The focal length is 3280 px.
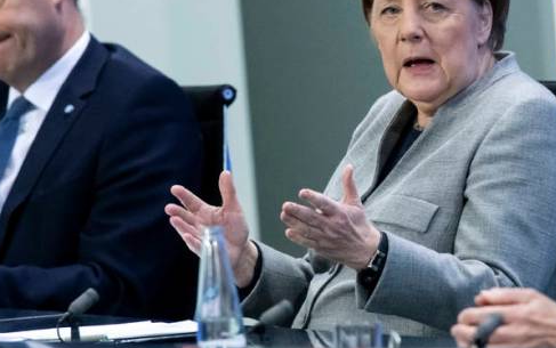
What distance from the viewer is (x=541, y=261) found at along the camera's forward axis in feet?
18.5

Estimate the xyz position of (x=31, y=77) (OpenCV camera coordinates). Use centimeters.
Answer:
(-56, -22, 753)

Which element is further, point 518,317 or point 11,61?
point 11,61

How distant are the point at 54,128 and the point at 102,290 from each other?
573 millimetres

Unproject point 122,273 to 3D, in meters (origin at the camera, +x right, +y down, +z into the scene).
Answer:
(-0.32, 0.20, 6.78)

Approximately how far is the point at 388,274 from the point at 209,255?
2.30ft

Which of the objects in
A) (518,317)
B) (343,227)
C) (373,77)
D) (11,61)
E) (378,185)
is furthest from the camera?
(373,77)

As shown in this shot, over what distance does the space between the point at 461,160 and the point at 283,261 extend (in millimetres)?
506

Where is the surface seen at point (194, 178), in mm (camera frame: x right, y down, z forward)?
(-180, 10, 7107)

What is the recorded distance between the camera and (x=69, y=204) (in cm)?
698

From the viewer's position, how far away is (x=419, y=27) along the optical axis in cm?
605

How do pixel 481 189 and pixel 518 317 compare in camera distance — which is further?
pixel 481 189

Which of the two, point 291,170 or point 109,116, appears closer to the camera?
point 109,116

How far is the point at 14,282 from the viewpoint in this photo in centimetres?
666

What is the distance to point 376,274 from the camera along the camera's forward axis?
5.27m

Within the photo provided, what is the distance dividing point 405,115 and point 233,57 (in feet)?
14.7

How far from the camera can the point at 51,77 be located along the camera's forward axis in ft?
24.6

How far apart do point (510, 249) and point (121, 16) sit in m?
5.62

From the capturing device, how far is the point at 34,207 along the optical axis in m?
7.04

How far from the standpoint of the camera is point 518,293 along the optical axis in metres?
4.26

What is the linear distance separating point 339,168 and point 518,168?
87 centimetres

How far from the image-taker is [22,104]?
7535mm

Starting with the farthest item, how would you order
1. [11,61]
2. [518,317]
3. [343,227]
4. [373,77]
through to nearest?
[373,77] > [11,61] > [343,227] > [518,317]
